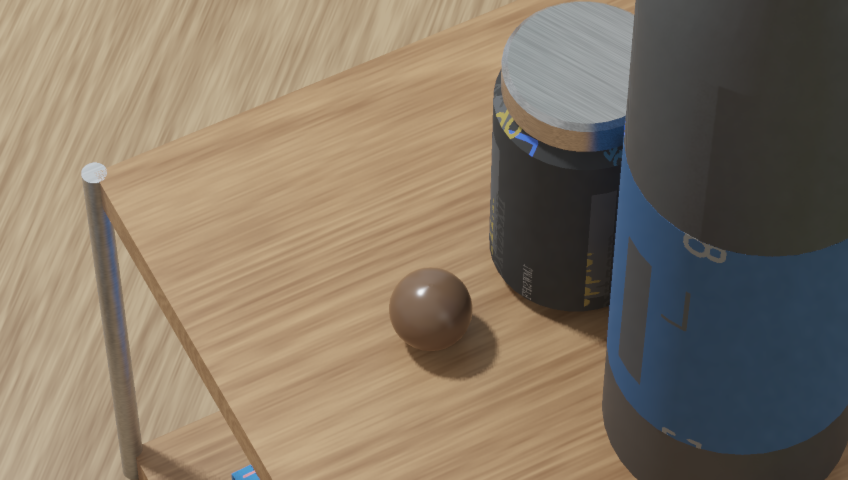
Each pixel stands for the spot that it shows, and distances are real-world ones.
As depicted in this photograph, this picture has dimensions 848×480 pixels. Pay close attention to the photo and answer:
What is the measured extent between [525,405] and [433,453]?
3.8 centimetres

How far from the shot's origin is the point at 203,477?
1376 millimetres

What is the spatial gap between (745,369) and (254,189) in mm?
235

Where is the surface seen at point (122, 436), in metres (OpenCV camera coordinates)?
(-0.125, 0.081, 1.368)

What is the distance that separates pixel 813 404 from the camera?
3.588 ft

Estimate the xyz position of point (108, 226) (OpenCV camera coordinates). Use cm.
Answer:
(-11.9, -0.5, 124.8)

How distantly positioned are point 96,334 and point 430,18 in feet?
0.752

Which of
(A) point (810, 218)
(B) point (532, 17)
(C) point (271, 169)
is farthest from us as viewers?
(C) point (271, 169)

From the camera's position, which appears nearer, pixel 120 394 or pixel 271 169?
pixel 271 169

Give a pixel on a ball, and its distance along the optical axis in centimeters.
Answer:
[430, 309], 115.8 centimeters

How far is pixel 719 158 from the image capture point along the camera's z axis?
981 millimetres

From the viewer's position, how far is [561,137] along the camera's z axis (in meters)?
1.105

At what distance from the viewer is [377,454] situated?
1.155 metres

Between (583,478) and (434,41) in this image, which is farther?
(434,41)

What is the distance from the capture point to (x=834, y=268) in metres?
1.029

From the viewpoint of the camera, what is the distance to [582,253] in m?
1.154

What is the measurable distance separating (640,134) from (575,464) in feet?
0.594

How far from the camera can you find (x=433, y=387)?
3.843ft
